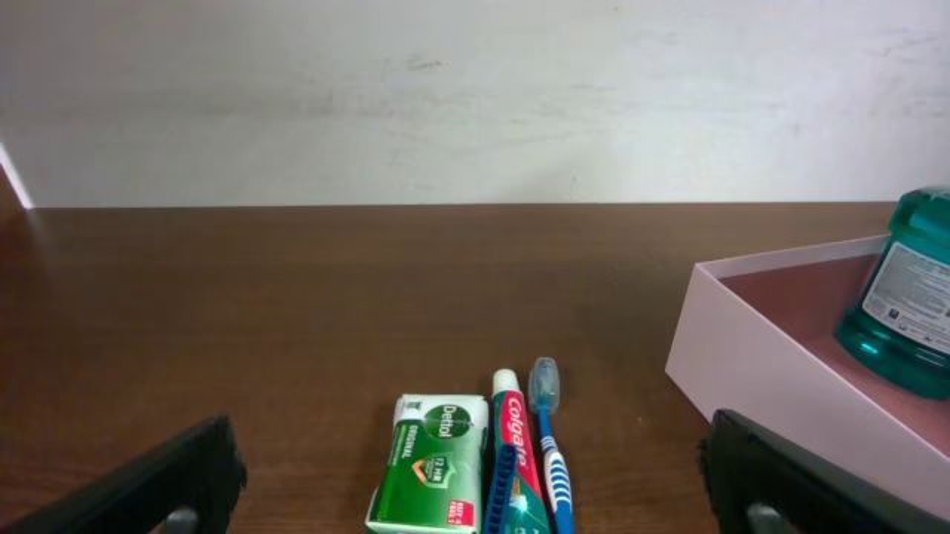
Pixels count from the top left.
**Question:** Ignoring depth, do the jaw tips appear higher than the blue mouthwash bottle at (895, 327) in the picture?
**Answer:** no

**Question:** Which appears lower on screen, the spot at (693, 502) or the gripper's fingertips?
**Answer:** the spot at (693, 502)

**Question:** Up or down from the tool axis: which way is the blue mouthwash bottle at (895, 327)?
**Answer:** down

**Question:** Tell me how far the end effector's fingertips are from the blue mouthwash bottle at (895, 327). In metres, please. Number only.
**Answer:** 0.371

